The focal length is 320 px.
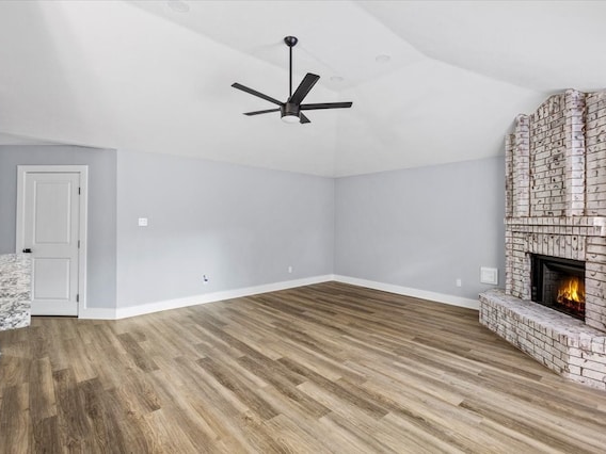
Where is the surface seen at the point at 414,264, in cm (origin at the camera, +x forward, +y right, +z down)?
(563, 201, 68)

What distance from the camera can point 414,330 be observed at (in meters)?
3.90

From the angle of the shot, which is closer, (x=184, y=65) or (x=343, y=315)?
(x=184, y=65)

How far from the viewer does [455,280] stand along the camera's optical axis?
508 cm

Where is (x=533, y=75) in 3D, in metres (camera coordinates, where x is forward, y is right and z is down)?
(2.98, 2.24, -1.47)

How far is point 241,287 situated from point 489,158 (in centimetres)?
459

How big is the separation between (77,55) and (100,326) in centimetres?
316

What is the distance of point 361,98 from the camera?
15.5 feet

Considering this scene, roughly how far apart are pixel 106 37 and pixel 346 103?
2415 millimetres

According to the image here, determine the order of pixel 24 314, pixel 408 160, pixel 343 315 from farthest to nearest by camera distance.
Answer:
pixel 408 160, pixel 343 315, pixel 24 314

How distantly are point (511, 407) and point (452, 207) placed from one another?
3456 millimetres

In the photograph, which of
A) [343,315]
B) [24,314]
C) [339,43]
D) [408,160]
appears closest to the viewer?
[24,314]

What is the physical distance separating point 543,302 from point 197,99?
16.2 ft

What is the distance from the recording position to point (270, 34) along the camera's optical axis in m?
3.27

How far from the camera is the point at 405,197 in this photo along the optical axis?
19.1 ft

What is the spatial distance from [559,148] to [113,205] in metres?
5.58

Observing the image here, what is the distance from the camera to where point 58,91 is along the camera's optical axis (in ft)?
11.8

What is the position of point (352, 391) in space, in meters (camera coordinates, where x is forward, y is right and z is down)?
(2.54, 0.40, 1.33)

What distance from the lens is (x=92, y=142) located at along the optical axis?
441 cm

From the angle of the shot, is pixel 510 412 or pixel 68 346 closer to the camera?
pixel 510 412

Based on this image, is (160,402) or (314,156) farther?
(314,156)

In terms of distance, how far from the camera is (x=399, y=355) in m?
3.20

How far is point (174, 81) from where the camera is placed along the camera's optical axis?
381 cm
